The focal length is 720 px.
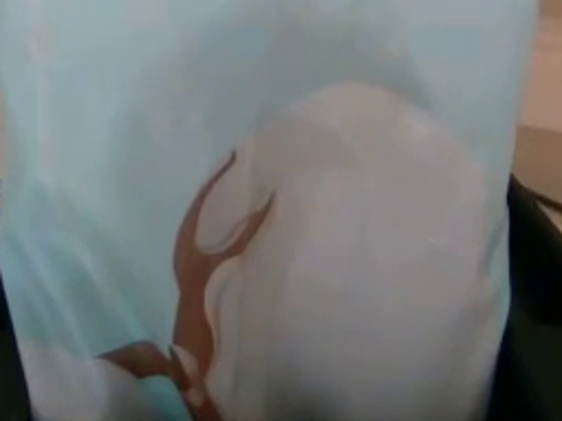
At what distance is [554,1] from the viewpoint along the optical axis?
55.6 centimetres

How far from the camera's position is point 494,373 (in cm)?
8.4

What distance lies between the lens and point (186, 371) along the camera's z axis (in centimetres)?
7.6

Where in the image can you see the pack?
(263, 186)

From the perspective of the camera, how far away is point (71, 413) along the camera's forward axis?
0.076 metres

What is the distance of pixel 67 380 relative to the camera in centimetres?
7.5
